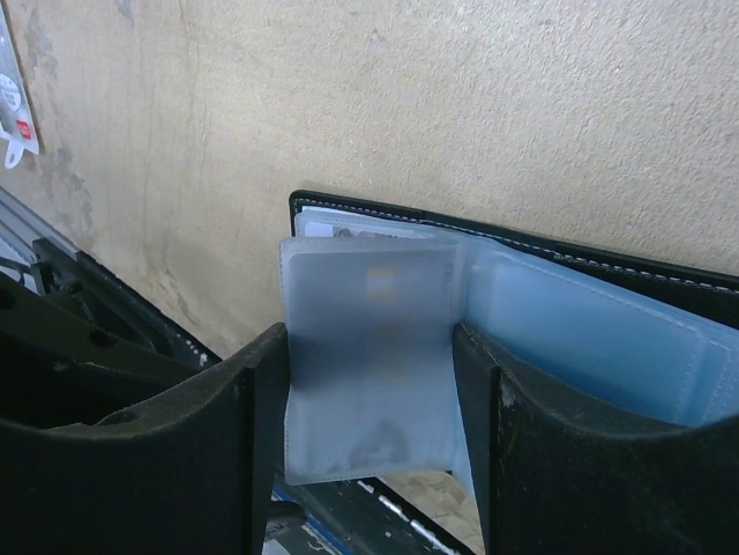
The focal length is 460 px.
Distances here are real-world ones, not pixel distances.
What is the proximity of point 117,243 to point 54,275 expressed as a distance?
128 mm

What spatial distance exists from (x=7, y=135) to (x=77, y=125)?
130 millimetres

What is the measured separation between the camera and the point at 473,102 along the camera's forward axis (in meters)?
0.124

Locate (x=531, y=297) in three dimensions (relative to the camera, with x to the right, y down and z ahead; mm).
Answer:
(43, 4, 125)

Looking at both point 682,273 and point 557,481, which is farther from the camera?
point 682,273

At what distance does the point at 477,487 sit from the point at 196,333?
217 mm

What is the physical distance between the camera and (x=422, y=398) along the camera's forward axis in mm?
151

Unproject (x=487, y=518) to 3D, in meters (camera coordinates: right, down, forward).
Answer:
(0.026, 0.055, 0.106)

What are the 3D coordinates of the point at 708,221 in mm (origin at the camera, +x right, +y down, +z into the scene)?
(75, -14, 101)

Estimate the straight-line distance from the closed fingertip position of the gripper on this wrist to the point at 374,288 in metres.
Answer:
0.021

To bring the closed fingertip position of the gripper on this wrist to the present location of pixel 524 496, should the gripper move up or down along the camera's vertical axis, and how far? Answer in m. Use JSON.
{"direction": "down", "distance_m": 0.021}

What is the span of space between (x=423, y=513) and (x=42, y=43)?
344mm

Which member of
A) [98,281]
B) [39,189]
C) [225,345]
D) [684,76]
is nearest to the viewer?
[684,76]

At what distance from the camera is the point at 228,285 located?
239mm

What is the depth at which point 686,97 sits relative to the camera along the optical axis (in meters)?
0.096

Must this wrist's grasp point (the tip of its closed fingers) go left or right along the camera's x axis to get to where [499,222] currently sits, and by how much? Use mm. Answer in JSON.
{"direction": "right", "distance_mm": 37}

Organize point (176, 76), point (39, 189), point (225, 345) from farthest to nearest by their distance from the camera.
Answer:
1. point (39, 189)
2. point (225, 345)
3. point (176, 76)

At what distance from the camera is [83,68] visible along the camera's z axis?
25.4 centimetres

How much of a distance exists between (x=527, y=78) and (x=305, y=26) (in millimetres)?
80

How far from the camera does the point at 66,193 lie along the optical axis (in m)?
0.338

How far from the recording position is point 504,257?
12.8 centimetres

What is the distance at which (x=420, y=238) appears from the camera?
0.133 m

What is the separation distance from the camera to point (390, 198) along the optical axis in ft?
0.504

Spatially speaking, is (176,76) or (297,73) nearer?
(297,73)

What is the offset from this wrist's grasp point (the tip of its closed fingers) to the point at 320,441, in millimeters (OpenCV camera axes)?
(-18, 38, 4)

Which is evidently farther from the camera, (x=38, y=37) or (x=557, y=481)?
(x=38, y=37)

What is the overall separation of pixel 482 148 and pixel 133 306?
0.288 metres
